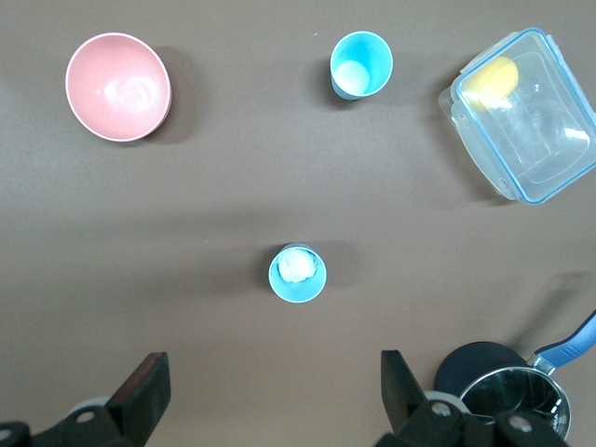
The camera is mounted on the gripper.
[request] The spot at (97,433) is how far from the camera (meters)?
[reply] 0.095 meters
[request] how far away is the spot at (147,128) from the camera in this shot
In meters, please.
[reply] 0.502 meters
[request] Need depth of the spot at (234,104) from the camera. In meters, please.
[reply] 0.518 meters
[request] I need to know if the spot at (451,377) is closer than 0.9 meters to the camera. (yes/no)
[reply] Yes
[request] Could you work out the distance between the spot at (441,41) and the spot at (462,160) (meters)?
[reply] 0.172 meters
